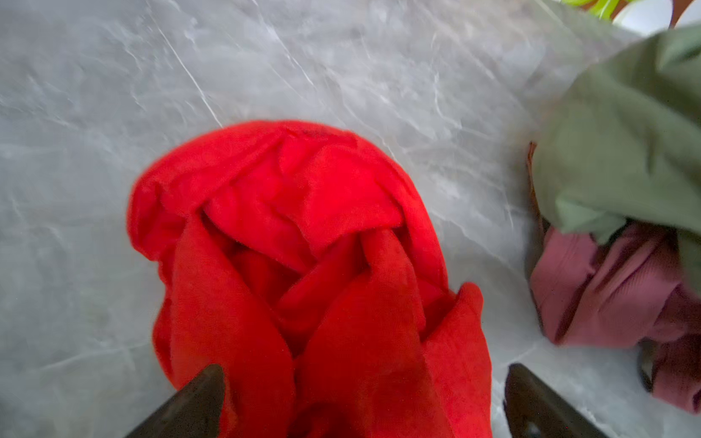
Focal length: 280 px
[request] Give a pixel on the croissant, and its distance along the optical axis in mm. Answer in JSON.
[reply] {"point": null, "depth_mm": null}
[request] Less than 100 mm from the camera: is that where the point at (653, 83) is? Answer in JSON.
[reply] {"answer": false}
[request] Distance between the point at (646, 412) and the point at (286, 278) please
Measure in mm. Answer in JSON.
[reply] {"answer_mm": 320}
[request] How much distance separates the camera from the grey tabletop located at (90, 79)? Measure in mm. Answer in JSON.
[reply] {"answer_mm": 236}
